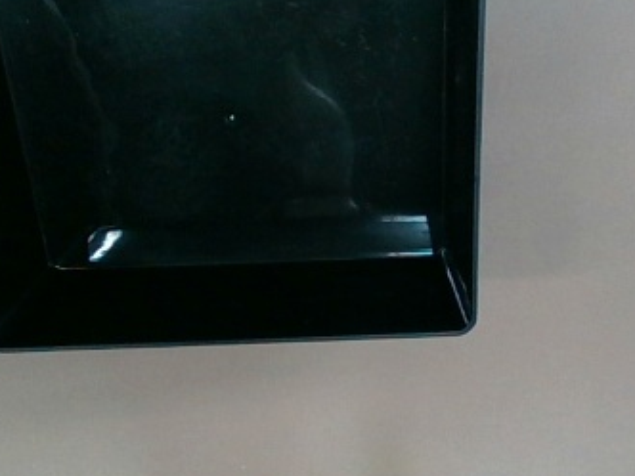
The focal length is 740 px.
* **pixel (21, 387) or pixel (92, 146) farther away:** pixel (21, 387)
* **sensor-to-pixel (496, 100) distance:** 20 in
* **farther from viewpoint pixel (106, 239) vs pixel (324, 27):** pixel (106, 239)
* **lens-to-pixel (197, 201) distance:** 22 in
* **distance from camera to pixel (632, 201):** 21 in
